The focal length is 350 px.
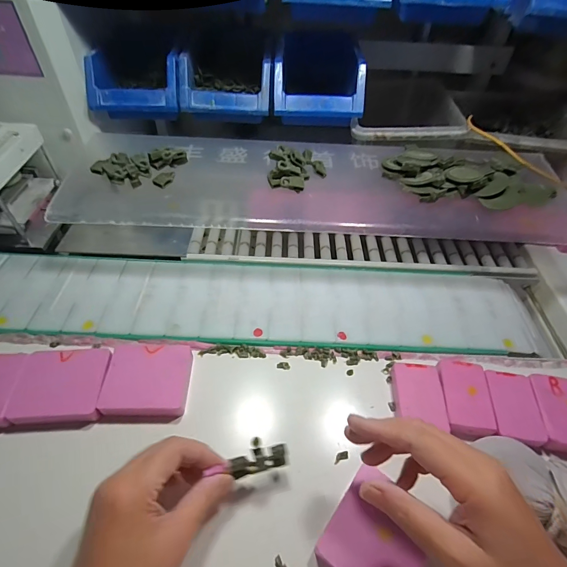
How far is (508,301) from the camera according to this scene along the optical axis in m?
0.450

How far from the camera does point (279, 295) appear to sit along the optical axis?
43.1 centimetres

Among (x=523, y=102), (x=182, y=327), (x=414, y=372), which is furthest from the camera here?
(x=523, y=102)

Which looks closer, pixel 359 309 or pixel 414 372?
pixel 414 372

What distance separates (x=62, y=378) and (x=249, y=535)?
0.740ft

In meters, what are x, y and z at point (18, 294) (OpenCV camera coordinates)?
(-0.315, 0.013, 0.415)

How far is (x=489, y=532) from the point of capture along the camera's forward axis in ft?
0.606

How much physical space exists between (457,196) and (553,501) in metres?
0.307

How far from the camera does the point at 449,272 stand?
18.73 inches

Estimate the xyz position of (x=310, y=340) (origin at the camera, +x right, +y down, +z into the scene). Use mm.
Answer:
(30, 64, 396)

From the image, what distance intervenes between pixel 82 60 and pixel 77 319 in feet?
1.139

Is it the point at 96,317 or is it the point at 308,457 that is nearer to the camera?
the point at 308,457

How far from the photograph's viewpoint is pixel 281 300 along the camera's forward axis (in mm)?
425

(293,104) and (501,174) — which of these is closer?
(501,174)

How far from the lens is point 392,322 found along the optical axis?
414 mm

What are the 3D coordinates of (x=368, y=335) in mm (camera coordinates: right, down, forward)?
(98, 60, 402)

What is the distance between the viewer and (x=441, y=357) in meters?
0.394

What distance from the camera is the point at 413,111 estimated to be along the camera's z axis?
2.120 feet

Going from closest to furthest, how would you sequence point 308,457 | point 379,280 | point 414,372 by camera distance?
point 308,457, point 414,372, point 379,280

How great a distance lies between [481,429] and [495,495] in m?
0.157

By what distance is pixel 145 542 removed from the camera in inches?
8.41

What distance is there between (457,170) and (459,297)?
156 millimetres

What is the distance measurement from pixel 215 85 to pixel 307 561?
0.579 m
